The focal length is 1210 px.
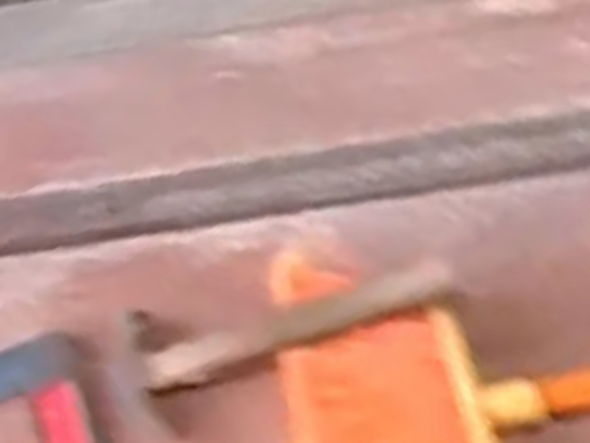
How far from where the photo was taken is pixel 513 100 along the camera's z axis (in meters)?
1.038

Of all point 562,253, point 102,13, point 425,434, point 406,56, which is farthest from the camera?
point 102,13

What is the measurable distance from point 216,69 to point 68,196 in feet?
0.568

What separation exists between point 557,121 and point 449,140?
0.294 ft

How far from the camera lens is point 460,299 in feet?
3.011

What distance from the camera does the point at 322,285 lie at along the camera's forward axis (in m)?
0.926

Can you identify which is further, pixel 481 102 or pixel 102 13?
pixel 102 13

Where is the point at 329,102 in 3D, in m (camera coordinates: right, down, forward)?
(0.029, -0.102, 1.045)

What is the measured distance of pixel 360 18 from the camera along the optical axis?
1133 mm

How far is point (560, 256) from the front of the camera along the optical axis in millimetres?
950

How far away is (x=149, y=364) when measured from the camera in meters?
0.917

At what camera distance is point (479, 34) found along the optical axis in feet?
3.628

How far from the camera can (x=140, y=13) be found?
1255mm

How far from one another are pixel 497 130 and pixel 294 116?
16.9 centimetres

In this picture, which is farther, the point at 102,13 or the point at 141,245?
the point at 102,13

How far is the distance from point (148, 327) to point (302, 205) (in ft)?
0.532

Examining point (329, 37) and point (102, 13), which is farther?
point (102, 13)

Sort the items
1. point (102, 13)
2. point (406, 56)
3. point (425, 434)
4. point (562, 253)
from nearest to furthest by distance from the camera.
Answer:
point (425, 434), point (562, 253), point (406, 56), point (102, 13)

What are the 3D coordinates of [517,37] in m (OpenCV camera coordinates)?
(0.198, -0.164, 1.095)

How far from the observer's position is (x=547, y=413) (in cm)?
87.7

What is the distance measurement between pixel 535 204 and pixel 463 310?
0.379ft

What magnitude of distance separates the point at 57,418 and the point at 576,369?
38.3 cm

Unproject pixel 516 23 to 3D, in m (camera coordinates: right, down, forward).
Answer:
(0.200, -0.180, 1.112)
